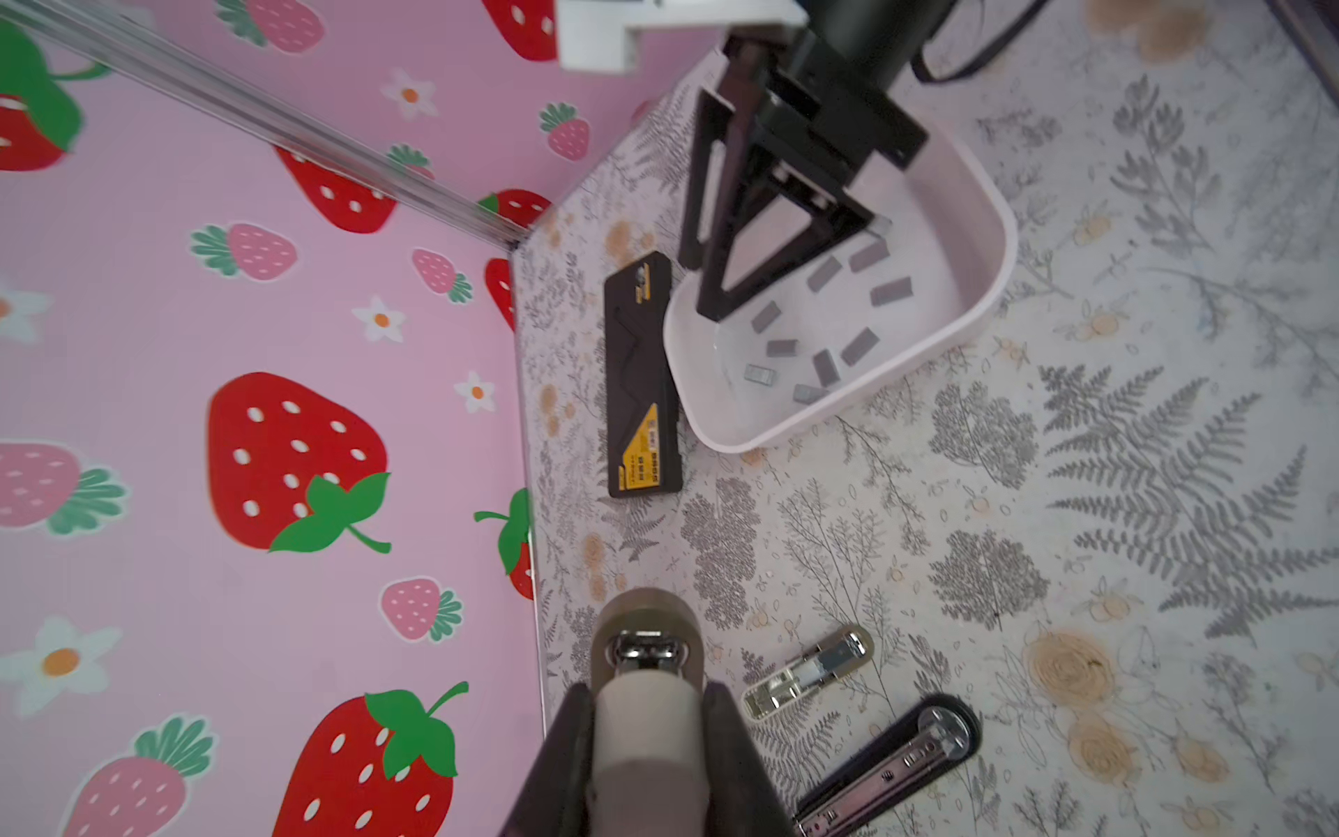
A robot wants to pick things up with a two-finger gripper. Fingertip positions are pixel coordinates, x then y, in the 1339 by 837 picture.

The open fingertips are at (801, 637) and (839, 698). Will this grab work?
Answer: Yes

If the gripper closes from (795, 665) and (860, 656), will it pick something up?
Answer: No

